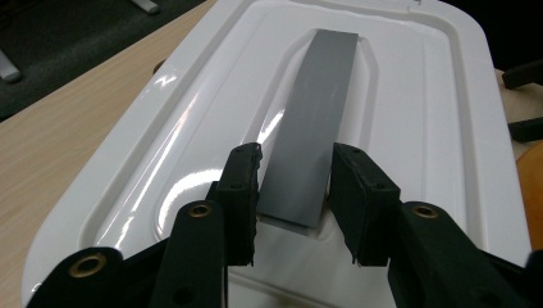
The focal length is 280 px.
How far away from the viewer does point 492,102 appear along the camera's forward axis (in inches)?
7.15

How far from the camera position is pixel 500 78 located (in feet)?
1.134

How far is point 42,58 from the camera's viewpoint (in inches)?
54.12

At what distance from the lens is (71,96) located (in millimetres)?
325

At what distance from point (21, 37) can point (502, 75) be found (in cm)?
203.4

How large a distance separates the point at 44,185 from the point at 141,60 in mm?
188

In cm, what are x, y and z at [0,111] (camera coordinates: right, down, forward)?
(-115.1, -18.4, 117.4)

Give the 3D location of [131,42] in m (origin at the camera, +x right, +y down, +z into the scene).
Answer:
(-0.732, -0.579, 1.440)

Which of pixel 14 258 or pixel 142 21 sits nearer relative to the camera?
pixel 14 258

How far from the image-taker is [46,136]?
292 mm

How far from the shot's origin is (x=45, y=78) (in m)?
1.286

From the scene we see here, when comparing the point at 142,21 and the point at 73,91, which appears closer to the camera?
the point at 73,91

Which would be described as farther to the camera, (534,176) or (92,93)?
(92,93)

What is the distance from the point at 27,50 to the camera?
140.5 cm

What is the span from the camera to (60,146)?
285mm

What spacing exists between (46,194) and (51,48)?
1596 millimetres

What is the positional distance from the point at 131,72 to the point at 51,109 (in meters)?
0.097

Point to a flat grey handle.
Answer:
[320,109]
